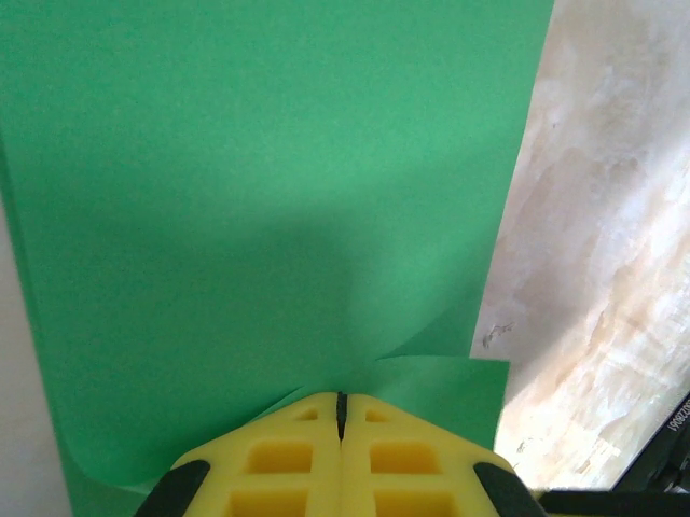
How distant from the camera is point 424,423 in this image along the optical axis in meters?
0.076

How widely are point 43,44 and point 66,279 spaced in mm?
28

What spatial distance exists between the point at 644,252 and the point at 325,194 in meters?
0.162

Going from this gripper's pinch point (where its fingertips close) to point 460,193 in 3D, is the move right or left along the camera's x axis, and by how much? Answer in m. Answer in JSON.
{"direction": "right", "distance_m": 0.027}

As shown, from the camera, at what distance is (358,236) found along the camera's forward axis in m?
0.082

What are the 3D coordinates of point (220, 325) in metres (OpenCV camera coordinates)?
(-0.020, 0.011, 0.071)

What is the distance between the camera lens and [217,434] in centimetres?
7.8

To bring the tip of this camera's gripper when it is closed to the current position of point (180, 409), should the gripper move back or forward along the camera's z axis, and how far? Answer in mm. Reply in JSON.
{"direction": "back", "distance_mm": 22}

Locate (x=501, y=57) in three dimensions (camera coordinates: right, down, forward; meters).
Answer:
(0.034, -0.043, 0.088)

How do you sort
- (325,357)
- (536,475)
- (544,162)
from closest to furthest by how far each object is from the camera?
(325,357)
(544,162)
(536,475)

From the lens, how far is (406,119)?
80 mm

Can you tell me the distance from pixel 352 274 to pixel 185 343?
33 mm

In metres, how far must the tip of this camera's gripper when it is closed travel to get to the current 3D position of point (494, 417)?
0.058

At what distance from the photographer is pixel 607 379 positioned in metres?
0.200

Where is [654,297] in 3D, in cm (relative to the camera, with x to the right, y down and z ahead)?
(15.2, 1.7, 20.1)

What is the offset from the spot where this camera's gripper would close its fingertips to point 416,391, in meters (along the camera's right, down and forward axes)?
(0.019, -0.001, 0.014)

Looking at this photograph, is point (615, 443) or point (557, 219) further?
point (615, 443)

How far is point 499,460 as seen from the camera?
6.5 cm

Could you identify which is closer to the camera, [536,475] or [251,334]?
[251,334]

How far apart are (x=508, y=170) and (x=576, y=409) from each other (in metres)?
0.140

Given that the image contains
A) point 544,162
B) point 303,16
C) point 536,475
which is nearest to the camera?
point 303,16

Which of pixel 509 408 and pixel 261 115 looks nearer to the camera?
pixel 261 115

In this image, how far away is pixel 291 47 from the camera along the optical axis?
6.3 cm

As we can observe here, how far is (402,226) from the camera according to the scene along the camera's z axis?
0.289ft

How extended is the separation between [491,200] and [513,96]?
0.024m

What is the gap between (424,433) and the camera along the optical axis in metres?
0.072

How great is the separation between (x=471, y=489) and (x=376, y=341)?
41 mm
